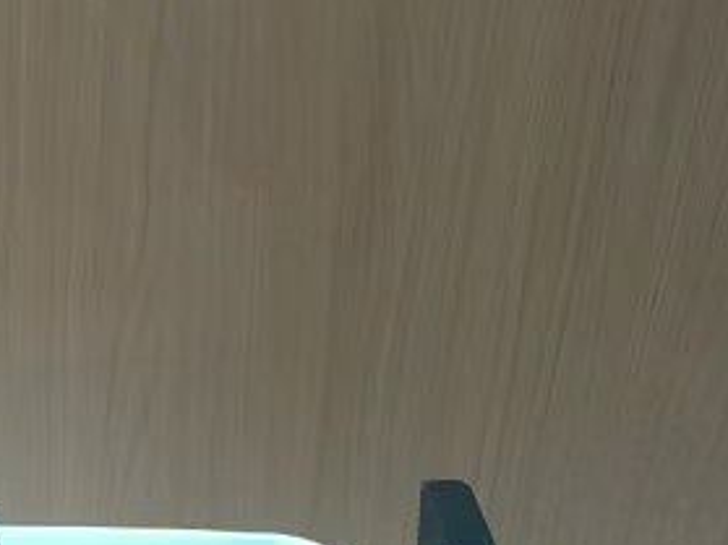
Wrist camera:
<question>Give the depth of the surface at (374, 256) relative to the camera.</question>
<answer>0.440 m</answer>
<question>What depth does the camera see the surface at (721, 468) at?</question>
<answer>0.498 m</answer>
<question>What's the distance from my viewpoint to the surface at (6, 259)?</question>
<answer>0.430 m</answer>
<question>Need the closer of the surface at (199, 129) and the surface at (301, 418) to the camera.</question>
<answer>The surface at (199, 129)</answer>
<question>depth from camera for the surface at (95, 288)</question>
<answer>0.439 m</answer>
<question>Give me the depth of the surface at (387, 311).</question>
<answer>0.452 m</answer>
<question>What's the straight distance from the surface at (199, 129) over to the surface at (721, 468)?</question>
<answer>0.280 m</answer>
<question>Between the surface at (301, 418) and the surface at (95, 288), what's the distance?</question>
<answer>0.112 m</answer>
